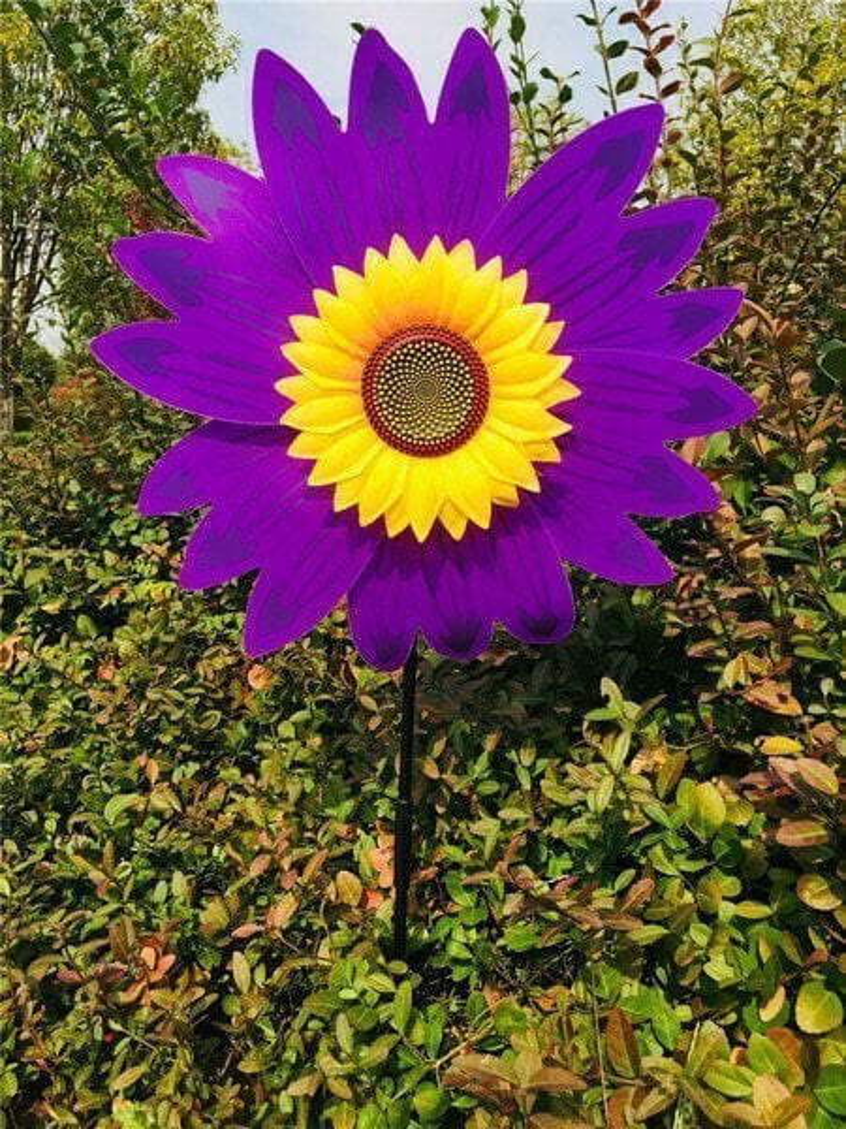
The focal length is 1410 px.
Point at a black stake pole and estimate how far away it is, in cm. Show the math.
Position in the image: (405, 811)
Endpoints: (397, 958), (416, 642)
Span in the image = √((416 − 397)² + (958 − 642)²) = 317 px
Real span ≈ 20.8 cm
Distance = focal length × real span ÷ span in the image = 1410 × 20.8 ÷ 317 = 92.5 cm
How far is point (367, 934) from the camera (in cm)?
101.3
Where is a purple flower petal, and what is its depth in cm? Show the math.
Position in the image: (307, 170)
Endpoints: (269, 51), (331, 283)
Span in the image = √((331 − 269)² + (283 − 51)²) = 240 px
Real span ≈ 13.4 cm
Distance = focal length × real span ÷ span in the image = 1410 × 13.4 ÷ 240 = 78.7 cm
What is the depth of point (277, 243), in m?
0.80
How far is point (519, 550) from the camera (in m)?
0.81
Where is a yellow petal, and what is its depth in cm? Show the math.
Position in the image: (527, 375)
Endpoints: (491, 377), (566, 367)
Span in the image = √((566 − 491)² + (377 − 367)²) = 76 px
Real span ≈ 4.1 cm
Distance = focal length × real span ÷ span in the image = 1410 × 4.1 ÷ 76 = 76.1 cm
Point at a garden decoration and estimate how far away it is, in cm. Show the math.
Position in the image: (423, 369)
Endpoints: (371, 31), (401, 956)
Span in the image = √((401 − 371)² + (956 − 31)²) = 925 px
Real span ≈ 51.7 cm
Distance = focal length × real span ÷ span in the image = 1410 × 51.7 ÷ 925 = 78.8 cm
